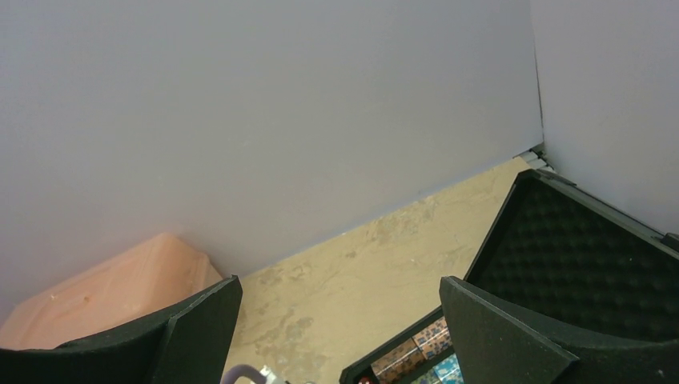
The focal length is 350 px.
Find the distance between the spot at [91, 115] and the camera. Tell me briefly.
22.2 in, roughly.
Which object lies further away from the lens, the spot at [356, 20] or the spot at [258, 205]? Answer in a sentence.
The spot at [258, 205] is the more distant one.
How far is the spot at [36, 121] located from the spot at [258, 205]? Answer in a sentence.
It comes to 15.1 in.
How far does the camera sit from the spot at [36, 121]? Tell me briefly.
21.8 in, roughly.
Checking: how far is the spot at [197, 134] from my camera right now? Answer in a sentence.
The spot at [197, 134] sits about 24.0 in away.
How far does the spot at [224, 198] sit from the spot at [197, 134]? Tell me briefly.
Best guess: 5.5 in.
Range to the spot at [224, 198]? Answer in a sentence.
I'd estimate 27.2 in.
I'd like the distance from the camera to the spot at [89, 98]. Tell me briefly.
Estimated at 21.6 in.
